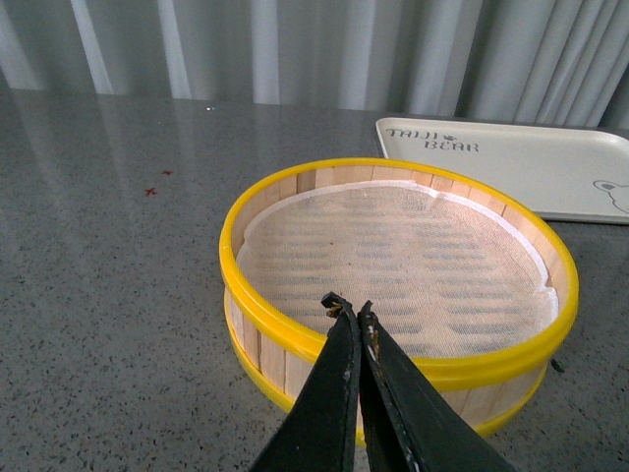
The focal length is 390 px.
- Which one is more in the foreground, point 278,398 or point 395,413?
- Point 395,413
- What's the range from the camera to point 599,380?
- 24.9 cm
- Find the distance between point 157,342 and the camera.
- 25.3 cm
